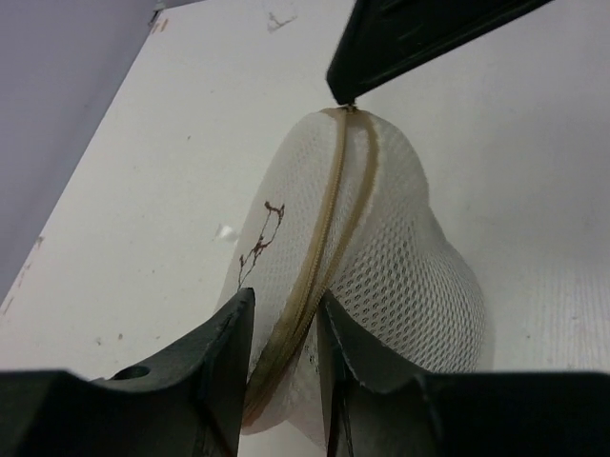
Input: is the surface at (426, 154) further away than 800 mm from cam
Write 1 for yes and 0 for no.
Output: 0
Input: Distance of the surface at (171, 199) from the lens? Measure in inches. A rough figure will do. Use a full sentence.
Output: From the viewpoint of this photo, the surface at (171, 199) is 17 in away.
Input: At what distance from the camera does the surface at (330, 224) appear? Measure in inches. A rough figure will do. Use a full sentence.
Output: Measured from the camera, the surface at (330, 224) is 5 in away.
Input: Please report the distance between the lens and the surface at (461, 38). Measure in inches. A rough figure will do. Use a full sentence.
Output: The surface at (461, 38) appears at a camera distance of 5 in.
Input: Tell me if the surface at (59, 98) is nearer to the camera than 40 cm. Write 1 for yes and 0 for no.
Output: 0
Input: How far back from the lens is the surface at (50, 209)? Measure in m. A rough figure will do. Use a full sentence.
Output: The estimated depth of the surface at (50, 209) from the camera is 0.51 m.
